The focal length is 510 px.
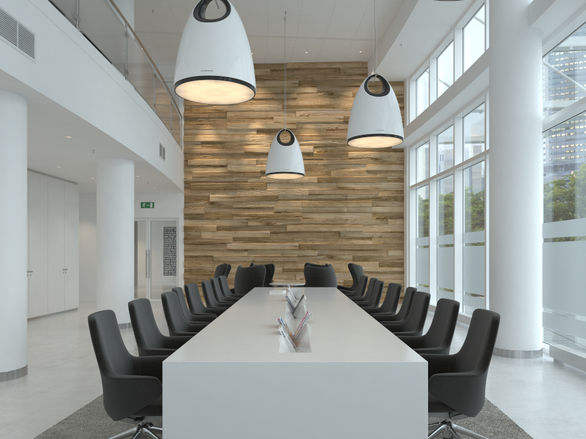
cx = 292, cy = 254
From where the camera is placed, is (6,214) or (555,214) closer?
(6,214)

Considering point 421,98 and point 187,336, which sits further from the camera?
point 421,98

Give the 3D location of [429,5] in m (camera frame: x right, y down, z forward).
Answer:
(2.63, -4.80, 9.77)

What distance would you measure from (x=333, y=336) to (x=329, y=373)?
90 cm

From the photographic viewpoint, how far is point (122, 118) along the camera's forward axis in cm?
804

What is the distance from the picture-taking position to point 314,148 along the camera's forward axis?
46.4ft

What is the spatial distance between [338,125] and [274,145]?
12.1ft

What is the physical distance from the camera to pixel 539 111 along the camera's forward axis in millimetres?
6641

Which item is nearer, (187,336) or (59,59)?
(187,336)

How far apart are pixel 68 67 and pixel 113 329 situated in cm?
418

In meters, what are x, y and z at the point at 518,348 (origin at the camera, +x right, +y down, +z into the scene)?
(2.92, 1.22, 6.58)

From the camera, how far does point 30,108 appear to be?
20.0 feet

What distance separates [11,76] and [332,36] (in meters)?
9.07

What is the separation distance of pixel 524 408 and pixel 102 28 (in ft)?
23.7

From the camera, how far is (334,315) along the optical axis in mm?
5017

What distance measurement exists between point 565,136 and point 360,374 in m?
5.49

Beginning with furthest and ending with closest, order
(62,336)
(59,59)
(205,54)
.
(62,336) > (59,59) > (205,54)

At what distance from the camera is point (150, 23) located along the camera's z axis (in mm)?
11721

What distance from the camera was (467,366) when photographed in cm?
342

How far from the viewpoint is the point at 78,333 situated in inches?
340

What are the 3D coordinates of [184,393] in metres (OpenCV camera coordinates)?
(-0.61, 0.79, 2.87)

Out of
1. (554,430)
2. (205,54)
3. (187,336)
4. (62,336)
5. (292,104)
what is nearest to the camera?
(554,430)

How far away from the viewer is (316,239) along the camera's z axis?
14120 millimetres
